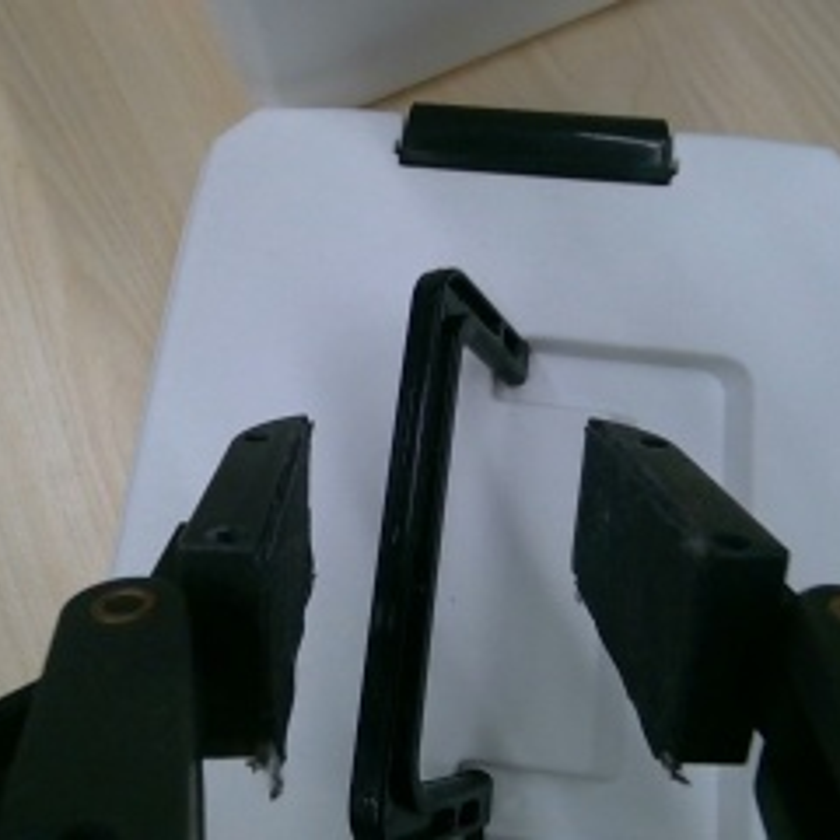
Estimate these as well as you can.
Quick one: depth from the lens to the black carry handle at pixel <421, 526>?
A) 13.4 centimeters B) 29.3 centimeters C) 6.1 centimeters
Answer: A
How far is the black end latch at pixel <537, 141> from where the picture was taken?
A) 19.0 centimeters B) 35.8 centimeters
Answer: A
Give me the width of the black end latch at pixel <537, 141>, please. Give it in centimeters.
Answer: 1.5 centimeters
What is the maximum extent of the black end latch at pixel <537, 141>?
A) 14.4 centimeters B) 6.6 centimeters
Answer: B
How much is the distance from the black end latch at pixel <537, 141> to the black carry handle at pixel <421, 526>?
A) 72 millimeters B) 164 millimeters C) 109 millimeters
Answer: C
